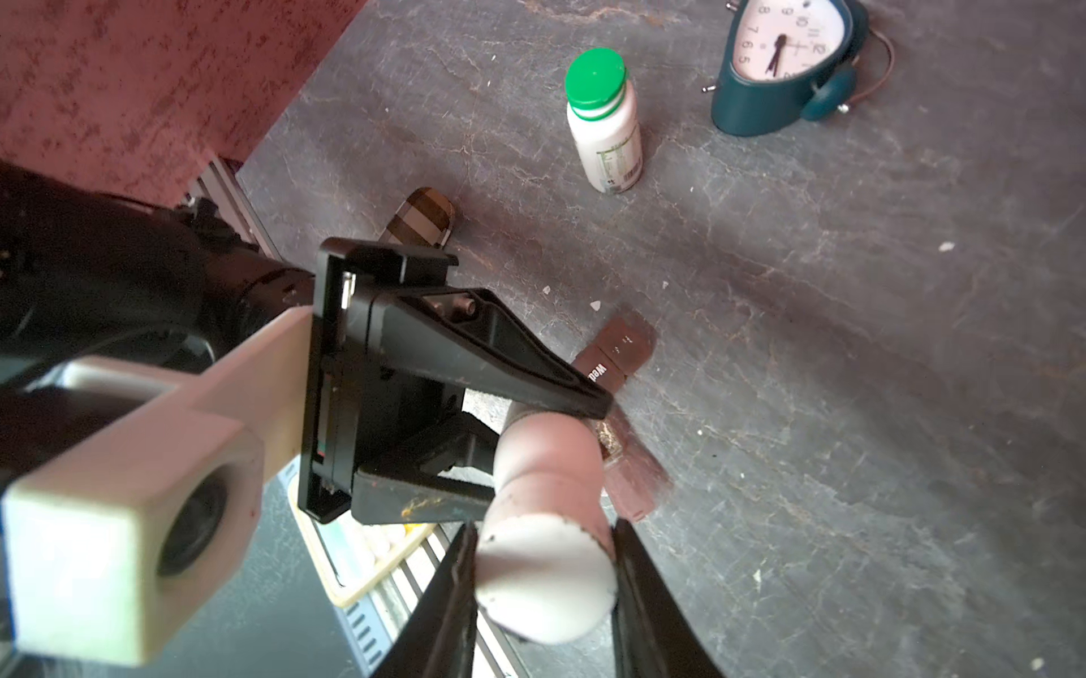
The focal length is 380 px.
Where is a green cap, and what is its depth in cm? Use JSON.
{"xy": [594, 76], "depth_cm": 24.9}
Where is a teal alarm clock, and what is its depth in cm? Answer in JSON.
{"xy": [786, 78], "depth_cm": 25.8}
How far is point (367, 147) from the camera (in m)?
0.463
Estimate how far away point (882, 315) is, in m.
0.265
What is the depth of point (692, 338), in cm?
30.4
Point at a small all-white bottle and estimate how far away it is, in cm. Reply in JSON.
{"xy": [601, 109], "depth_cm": 25.3}
